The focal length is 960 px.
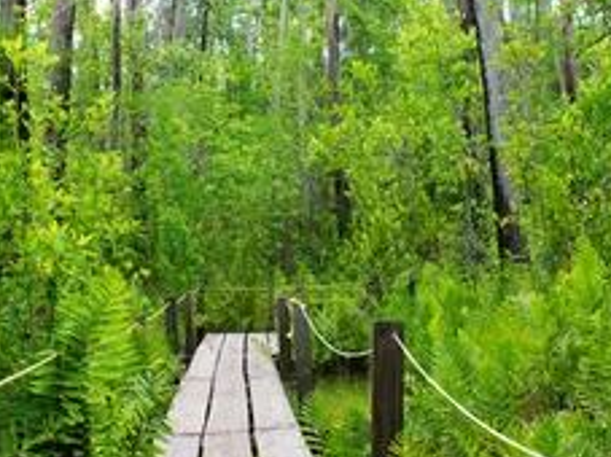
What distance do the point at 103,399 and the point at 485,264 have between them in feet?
32.5

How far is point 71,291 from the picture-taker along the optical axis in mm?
4343

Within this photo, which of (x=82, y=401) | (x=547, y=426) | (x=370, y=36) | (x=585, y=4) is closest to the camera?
(x=82, y=401)

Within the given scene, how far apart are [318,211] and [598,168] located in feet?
39.0

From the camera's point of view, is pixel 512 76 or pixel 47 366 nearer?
pixel 47 366

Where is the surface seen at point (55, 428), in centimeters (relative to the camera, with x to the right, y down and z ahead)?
(-88, 70, 331)

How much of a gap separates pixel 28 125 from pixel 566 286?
404cm

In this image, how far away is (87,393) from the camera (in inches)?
132

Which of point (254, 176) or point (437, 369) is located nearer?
point (437, 369)

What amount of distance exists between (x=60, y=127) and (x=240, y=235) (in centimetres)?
979

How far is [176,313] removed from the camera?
36.3 feet

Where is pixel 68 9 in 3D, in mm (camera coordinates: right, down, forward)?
(-2587, -2393, 10164)

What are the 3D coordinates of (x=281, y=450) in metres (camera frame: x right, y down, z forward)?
(-0.14, 1.22, 5.32)

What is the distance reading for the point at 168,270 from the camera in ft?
47.1

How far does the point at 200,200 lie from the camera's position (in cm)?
1649

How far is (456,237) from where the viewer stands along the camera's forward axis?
46.1ft

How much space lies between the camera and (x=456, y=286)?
9.36m

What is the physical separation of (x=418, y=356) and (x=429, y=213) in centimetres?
475

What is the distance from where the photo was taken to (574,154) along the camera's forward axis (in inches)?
364

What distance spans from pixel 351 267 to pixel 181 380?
4.89 meters

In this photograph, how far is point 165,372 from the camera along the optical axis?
6056mm

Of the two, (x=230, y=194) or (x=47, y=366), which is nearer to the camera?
(x=47, y=366)

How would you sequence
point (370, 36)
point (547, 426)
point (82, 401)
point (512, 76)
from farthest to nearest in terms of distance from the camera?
point (370, 36)
point (512, 76)
point (547, 426)
point (82, 401)
